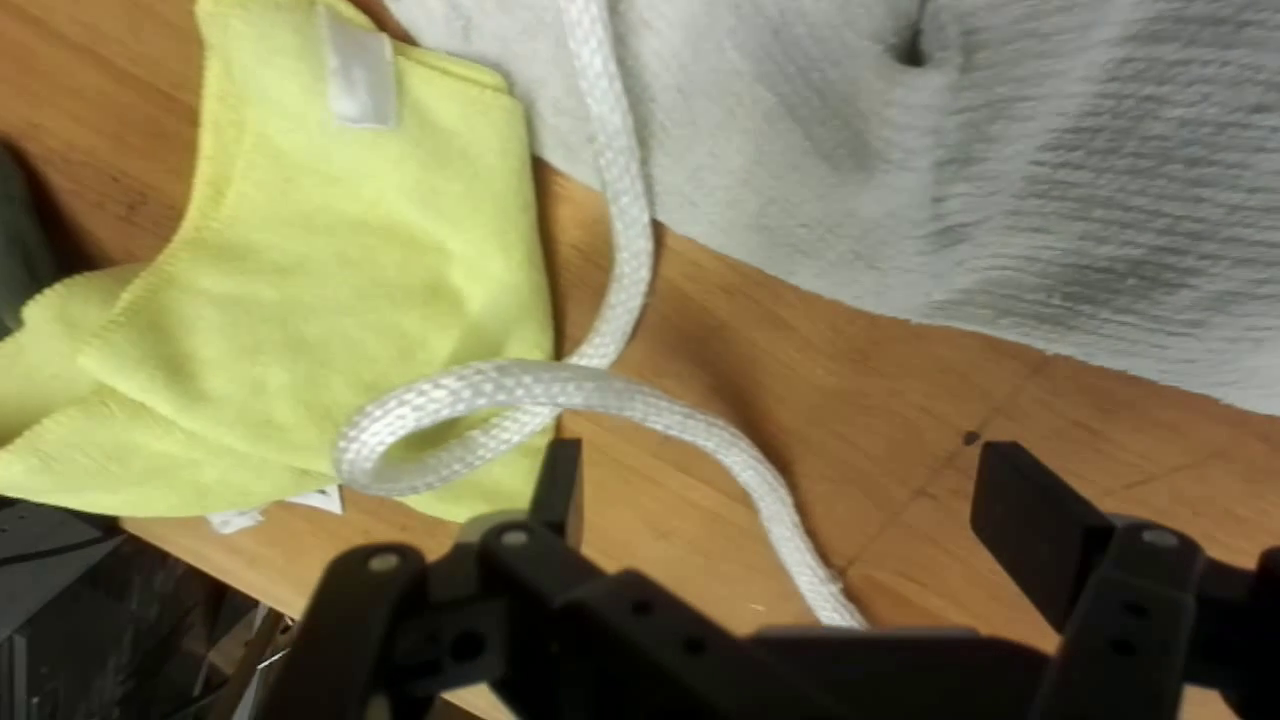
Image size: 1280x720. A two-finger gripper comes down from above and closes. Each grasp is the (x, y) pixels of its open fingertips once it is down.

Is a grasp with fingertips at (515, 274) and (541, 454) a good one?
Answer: Yes

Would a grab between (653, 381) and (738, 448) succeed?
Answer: No

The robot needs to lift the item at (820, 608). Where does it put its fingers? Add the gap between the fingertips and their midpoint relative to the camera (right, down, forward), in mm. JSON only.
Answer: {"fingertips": [[568, 431], [673, 341]], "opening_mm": 51, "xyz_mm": [-8, 8, 224]}

